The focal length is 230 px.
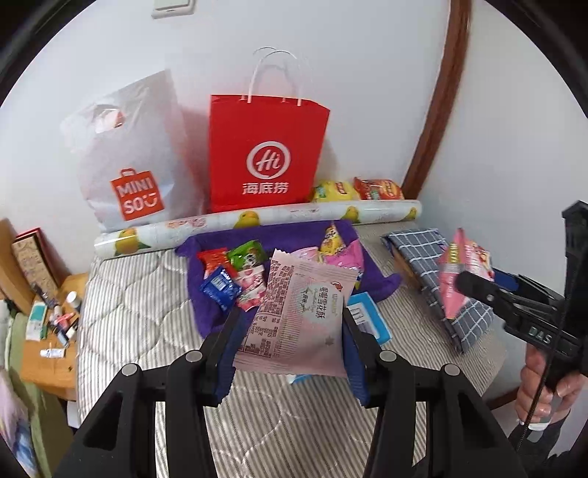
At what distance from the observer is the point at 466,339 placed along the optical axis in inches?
13.29

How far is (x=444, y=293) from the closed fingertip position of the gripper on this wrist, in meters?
0.144

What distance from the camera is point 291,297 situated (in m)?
0.111

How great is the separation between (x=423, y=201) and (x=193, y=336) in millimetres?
856

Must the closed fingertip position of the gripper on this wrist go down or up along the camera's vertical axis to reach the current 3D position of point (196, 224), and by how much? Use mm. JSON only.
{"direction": "up", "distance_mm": 93}

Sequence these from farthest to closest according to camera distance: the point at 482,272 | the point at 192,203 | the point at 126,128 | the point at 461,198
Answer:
1. the point at 461,198
2. the point at 192,203
3. the point at 126,128
4. the point at 482,272

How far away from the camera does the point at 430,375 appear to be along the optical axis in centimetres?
6.4

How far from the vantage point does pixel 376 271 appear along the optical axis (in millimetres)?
424

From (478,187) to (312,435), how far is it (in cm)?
77.9

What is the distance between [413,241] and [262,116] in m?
0.464

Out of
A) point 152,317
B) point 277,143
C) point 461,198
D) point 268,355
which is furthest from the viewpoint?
point 461,198

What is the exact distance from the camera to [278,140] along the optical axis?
0.387 m

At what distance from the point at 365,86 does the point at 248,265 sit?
54.9 centimetres

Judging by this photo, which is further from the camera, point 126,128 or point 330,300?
point 126,128

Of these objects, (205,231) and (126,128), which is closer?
(126,128)

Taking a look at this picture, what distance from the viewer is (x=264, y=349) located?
93 millimetres

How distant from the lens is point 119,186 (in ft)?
1.007

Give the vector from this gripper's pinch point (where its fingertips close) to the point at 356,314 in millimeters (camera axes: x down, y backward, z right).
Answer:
(52, -183, 97)

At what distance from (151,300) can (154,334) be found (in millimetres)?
66

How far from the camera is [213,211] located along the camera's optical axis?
0.464m

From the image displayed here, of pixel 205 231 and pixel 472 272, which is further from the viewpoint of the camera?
pixel 205 231

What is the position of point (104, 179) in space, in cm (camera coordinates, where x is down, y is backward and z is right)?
(-13.4, -28.2, -32.8)

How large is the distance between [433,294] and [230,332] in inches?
18.41

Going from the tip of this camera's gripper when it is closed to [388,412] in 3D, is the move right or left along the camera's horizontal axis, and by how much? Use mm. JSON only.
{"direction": "right", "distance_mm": 28}

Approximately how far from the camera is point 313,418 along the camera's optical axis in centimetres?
25.0

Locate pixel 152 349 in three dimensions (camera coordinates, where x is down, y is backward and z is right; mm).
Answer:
(143, -276, -209)

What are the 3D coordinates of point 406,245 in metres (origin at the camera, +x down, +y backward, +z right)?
(-0.023, -0.495, 0.280)
